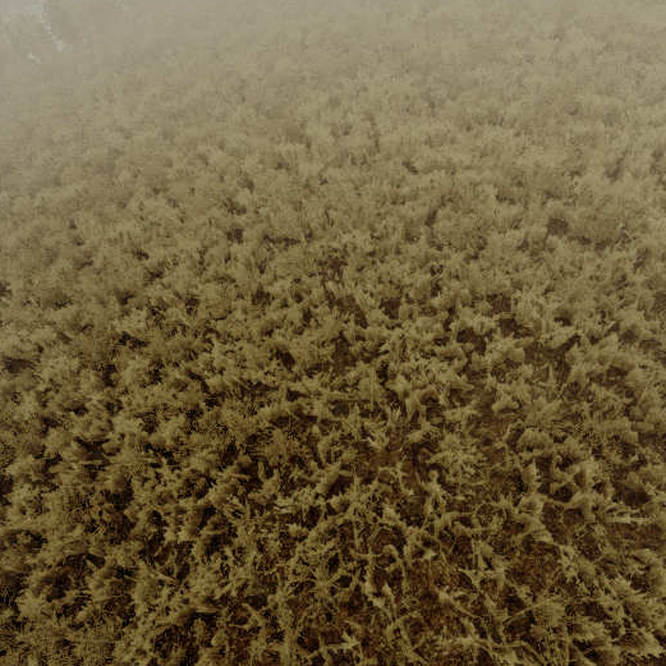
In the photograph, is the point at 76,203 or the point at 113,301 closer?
the point at 113,301

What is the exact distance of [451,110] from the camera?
784 centimetres

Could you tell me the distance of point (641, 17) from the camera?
8054mm

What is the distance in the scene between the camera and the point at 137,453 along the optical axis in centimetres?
506

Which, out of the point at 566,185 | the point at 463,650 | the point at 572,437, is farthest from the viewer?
the point at 566,185

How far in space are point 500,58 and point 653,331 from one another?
23.3 ft

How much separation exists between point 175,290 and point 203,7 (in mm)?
14080

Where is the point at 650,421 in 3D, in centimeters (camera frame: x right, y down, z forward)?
(322, 90, 439)

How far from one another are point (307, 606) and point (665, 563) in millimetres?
3325

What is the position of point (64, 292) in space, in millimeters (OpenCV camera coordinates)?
(-4907, -750, 7163)

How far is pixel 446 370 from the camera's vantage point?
5.09m

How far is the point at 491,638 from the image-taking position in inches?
149

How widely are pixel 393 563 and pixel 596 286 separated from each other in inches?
159

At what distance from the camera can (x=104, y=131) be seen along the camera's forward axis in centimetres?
1116

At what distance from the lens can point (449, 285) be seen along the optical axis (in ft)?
18.8

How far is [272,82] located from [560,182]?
7.60 m

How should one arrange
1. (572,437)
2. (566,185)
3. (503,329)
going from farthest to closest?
(566,185) → (503,329) → (572,437)

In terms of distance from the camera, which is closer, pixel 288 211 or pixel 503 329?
pixel 503 329

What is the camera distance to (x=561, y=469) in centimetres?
447

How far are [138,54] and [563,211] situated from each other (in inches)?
558

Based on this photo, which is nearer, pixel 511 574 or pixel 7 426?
pixel 511 574

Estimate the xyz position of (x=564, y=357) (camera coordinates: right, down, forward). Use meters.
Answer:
(2.80, 0.29, 5.17)

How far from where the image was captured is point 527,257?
597cm
